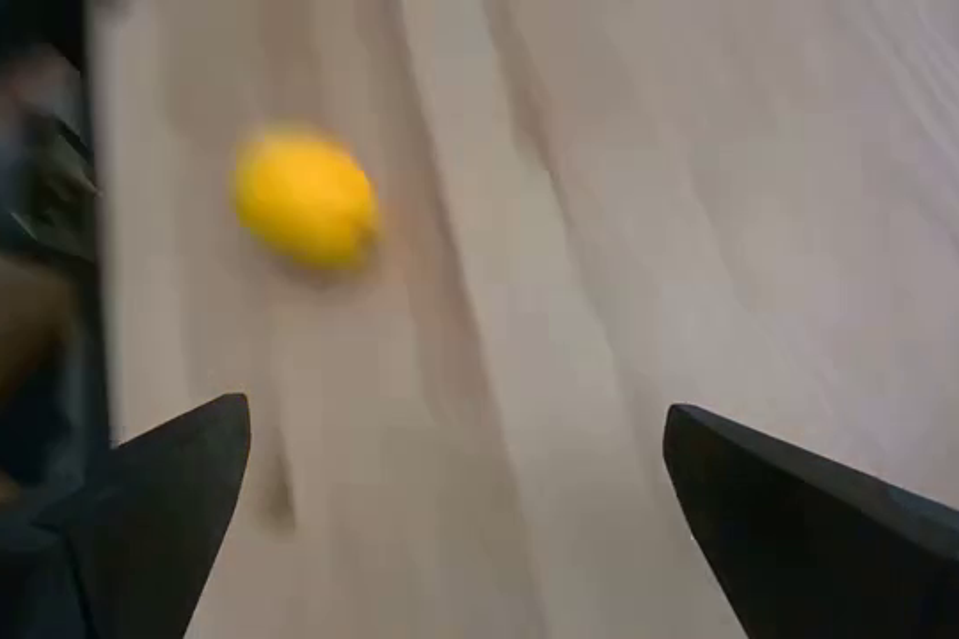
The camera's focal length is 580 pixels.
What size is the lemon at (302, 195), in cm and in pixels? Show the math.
Real size ~ 6.5 cm
Opposite edges: (238, 165), (376, 230)
Size in the image = sqrt((376 - 238)**2 + (230 - 165)**2) = 153 px
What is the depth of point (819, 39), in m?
0.21
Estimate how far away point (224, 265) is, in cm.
28.4
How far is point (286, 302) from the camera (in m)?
0.27
